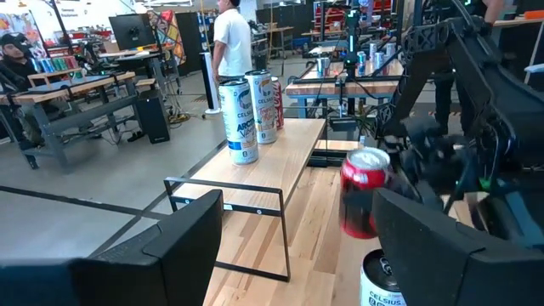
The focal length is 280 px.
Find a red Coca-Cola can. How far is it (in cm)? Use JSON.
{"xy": [365, 166], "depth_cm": 34.8}
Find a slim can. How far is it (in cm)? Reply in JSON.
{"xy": [235, 97], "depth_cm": 48.0}
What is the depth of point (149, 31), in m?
3.982
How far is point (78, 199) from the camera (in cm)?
245.6
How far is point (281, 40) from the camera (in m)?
4.514
